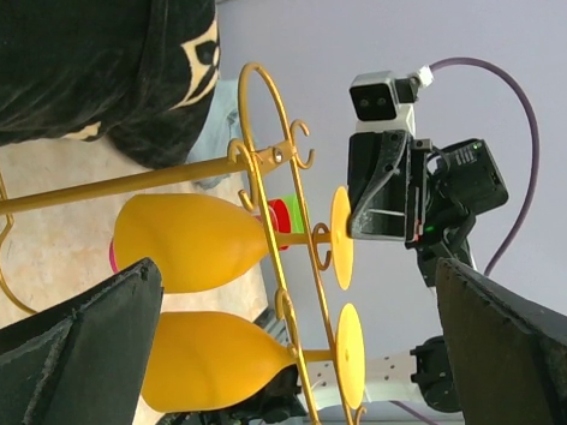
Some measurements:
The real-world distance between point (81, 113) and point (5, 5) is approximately 16.5 centimetres.
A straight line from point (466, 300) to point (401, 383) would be 60.6 centimetres long.
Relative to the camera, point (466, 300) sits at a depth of 11.9 centimetres.
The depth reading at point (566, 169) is 88.9 centimetres.
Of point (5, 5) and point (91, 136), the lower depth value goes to point (5, 5).
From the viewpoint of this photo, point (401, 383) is 66.9 centimetres away.
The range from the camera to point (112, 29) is 39.5 centimetres.
